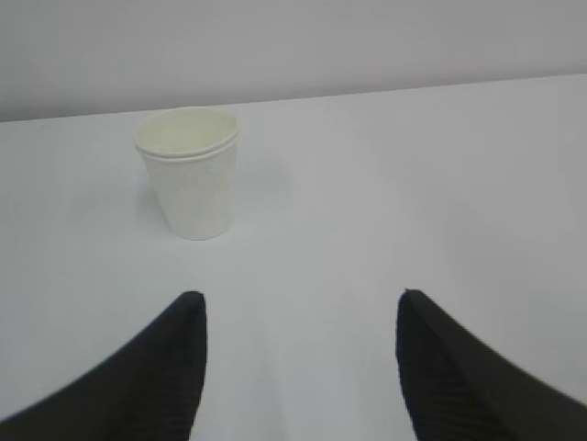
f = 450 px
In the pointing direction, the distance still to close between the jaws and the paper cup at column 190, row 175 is 19.7 cm.
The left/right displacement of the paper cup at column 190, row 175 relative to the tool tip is 7.5 cm to the left.
